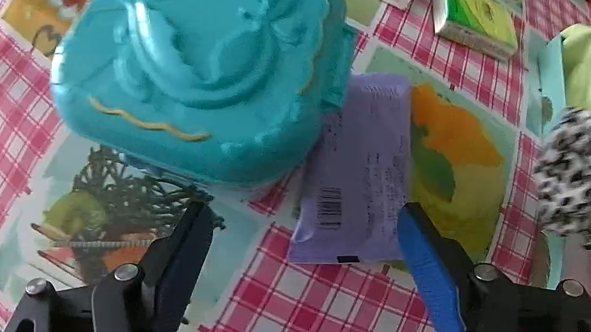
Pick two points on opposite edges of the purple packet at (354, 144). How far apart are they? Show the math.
Physical size ≈ 9.2 cm
Edge pixels: (344, 262), (361, 74)
Size in the image = sqrt((361 - 344)^2 + (262 - 74)^2) = 189 px
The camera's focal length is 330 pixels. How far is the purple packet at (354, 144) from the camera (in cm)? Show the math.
Distance = focal length * physical size / size in the image = 330 * 9.2 / 189 = 16.1 cm
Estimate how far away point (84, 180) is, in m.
0.14
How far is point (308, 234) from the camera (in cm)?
14.0
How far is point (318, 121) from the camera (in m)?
0.08
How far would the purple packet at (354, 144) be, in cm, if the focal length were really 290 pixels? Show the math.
Distance = focal length * physical size / size in the image = 290 * 9.2 / 189 = 14.1 cm
